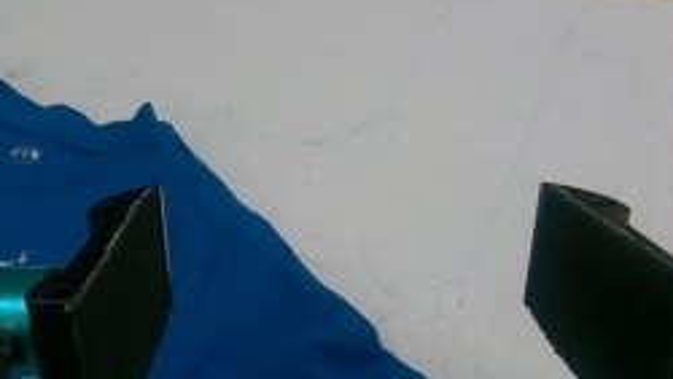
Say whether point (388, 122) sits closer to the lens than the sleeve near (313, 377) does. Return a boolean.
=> false
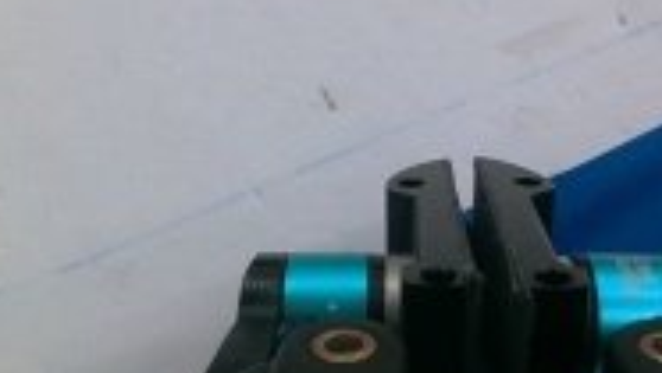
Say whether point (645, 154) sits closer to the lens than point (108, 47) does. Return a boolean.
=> true
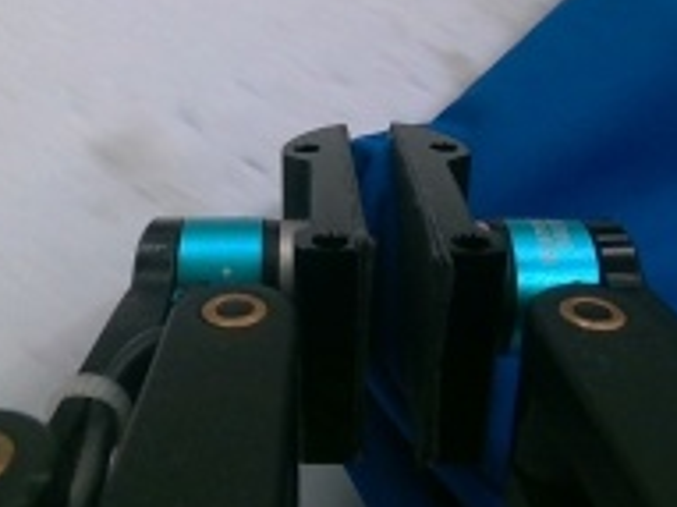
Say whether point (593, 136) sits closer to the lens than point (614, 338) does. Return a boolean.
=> false
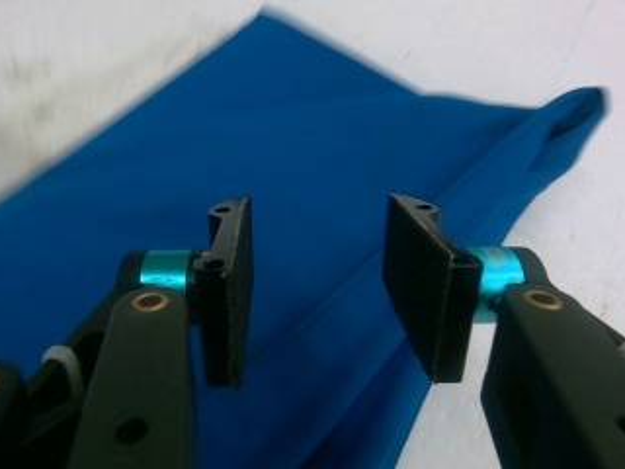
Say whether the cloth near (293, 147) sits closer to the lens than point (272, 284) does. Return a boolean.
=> false
